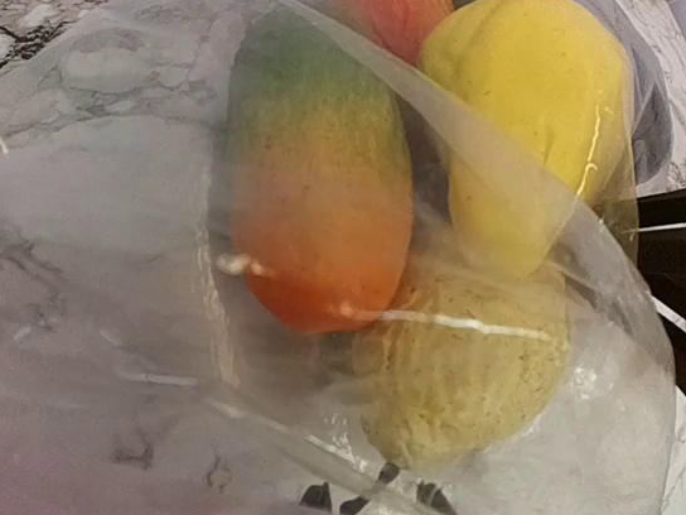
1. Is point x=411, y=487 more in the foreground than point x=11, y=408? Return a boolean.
False
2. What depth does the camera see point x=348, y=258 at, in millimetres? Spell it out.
One hundred two millimetres
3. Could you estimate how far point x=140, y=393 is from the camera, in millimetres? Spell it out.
One hundred twenty-five millimetres
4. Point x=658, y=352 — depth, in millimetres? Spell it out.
One hundred one millimetres
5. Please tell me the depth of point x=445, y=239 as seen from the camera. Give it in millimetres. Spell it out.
One hundred eleven millimetres
